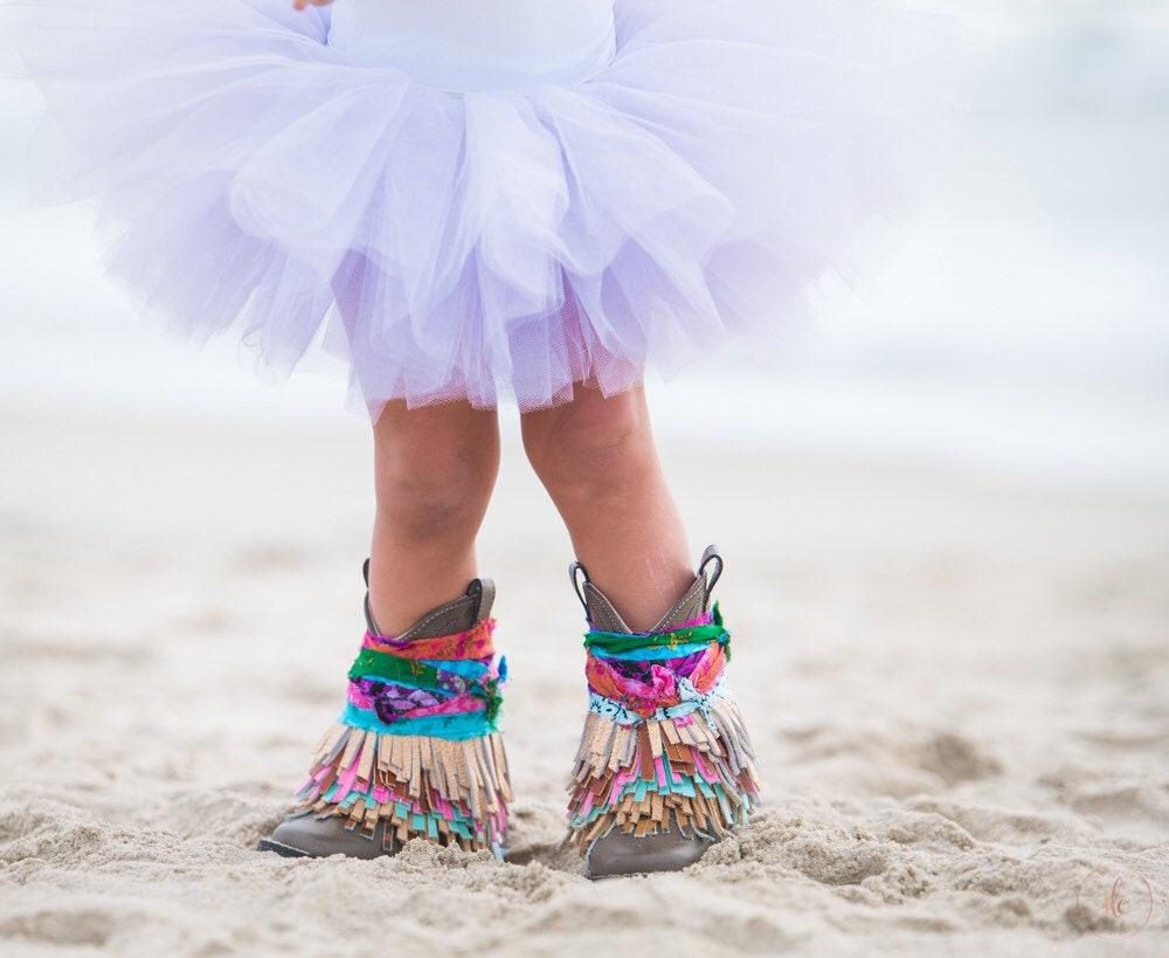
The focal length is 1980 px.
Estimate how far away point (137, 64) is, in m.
1.084
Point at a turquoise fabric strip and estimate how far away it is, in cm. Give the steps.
Pixel: (422, 725)
Edges: (339, 719), (495, 728)
Size in pixels = sqrt((495 - 339)^2 + (728 - 719)^2) = 156 px
Actual size ≈ 9.0 cm
Depth = focal length * actual size / size in pixels = 1980 * 9.0 / 156 = 114.2 cm
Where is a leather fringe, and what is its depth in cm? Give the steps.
Pixel: (412, 786)
Edges: (311, 772), (510, 800)
Size in pixels = sqrt((510 - 311)^2 + (800 - 772)^2) = 201 px
Actual size ≈ 11.6 cm
Depth = focal length * actual size / size in pixels = 1980 * 11.6 / 201 = 114.3 cm
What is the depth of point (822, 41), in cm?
110.2
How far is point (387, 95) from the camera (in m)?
1.060
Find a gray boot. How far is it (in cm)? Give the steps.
Pixel: (658, 736)
Edges: (649, 872), (707, 549)
Size in pixels = sqrt((707 - 649)^2 + (872 - 549)^2) = 328 px
Actual size ≈ 18.4 cm
Depth = focal length * actual size / size in pixels = 1980 * 18.4 / 328 = 111.1 cm
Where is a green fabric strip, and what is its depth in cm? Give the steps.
Pixel: (658, 638)
Edges: (585, 646), (726, 631)
Size in pixels = sqrt((726 - 585)^2 + (646 - 631)^2) = 142 px
Actual size ≈ 8.0 cm
Depth = focal length * actual size / size in pixels = 1980 * 8.0 / 142 = 111.5 cm
